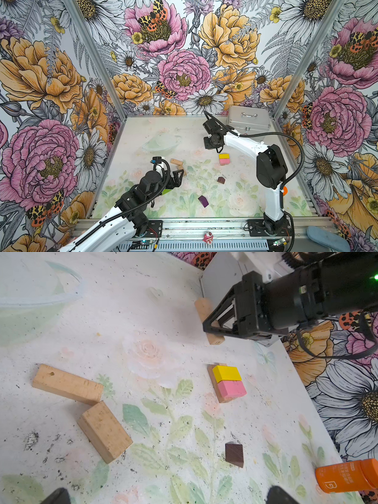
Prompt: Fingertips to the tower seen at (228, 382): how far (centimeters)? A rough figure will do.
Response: 33 cm

